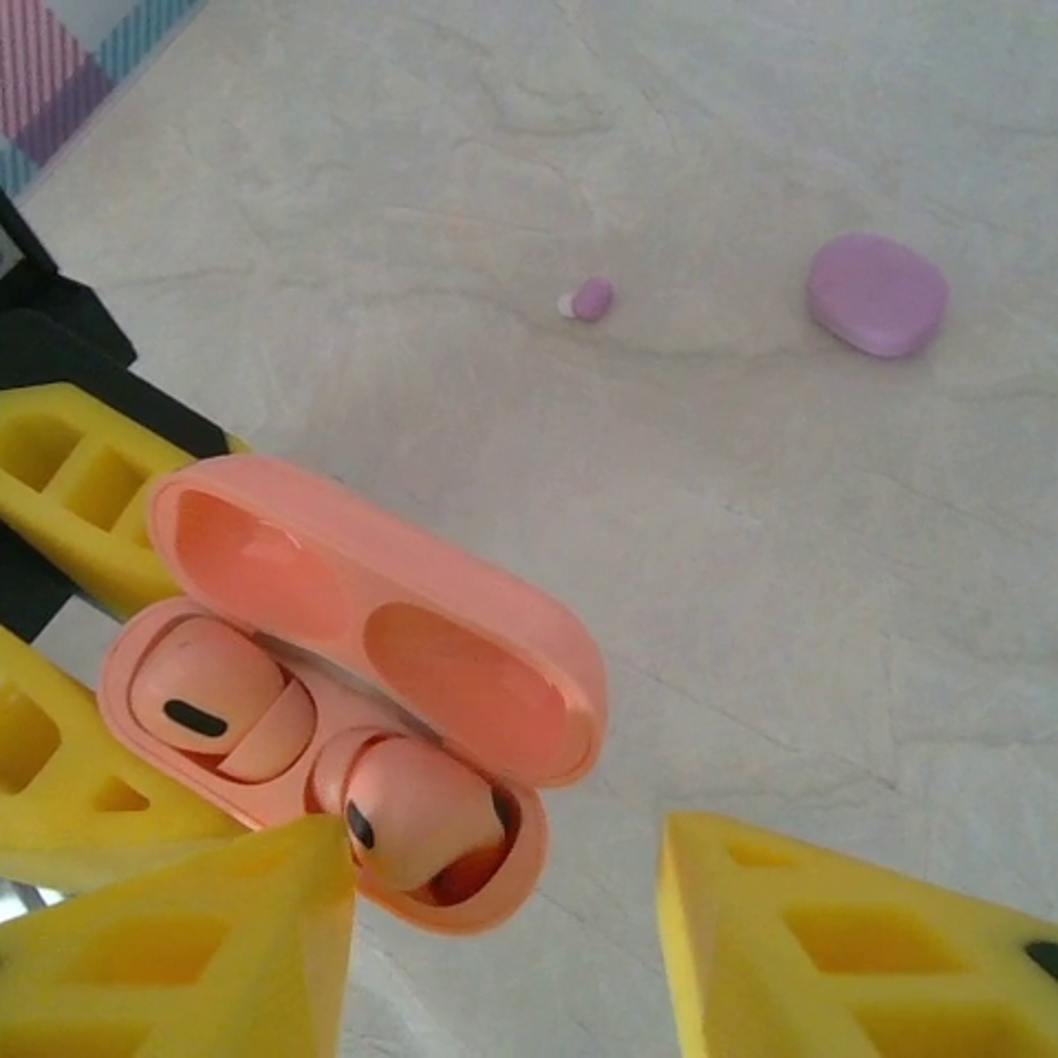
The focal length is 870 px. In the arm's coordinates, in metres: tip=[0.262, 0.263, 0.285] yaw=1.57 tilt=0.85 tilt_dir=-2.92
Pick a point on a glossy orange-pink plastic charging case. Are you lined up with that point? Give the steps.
Glossy orange-pink plastic charging case: at (406, 638)
Going straight down, the gripper lands at: (516, 858)
Offset right in the picture ≈ -0.009 m
Offset up in the picture ≈ 0.024 m
Picture right, in the arm's axes = (cos(yaw), sin(yaw)) = (cos(1.57), sin(1.57)) = (0.001, 1.000)
Picture up, in the arm's axes = (-sin(yaw), cos(yaw)) = (-1.000, 0.001)
Move = offset right · picture right + offset up · picture up = -0.009 · (0.001, 1.000) + 0.024 · (-1.000, 0.001) = (-0.024, -0.009) m
Goal = tip + move = (0.262, 0.263) + (-0.024, -0.009) = (0.238, 0.254) m
Length of the move = √((-0.024)² + (-0.009)²) = 0.026 m
Lined up (within 0.02 m)? 0.026 ≥ 0.02, so no
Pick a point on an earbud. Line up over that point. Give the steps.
Earbud: at (212, 695)
Going straight down, the gripper lands at: (516, 858)
Offset right in the picture ≈ -0.031 m
Offset up in the picture ≈ 0.018 m
Picture right, in the arm's axes = (cos(yaw), sin(yaw)) = (cos(1.57), sin(1.57)) = (0.001, 1.000)
Picture up, in the arm's axes = (-sin(yaw), cos(yaw)) = (-1.000, 0.001)
Move = offset right · picture right + offset up · picture up = -0.031 · (0.001, 1.000) + 0.018 · (-1.000, 0.001) = (-0.018, -0.031) m
Goal = tip + move = (0.262, 0.263) + (-0.018, -0.031) = (0.244, 0.232) m
Length of the move = √((-0.018)² + (-0.031)²) = 0.036 m
Lined up before moving (within 0.02 m)? 0.036 ≥ 0.02, so no
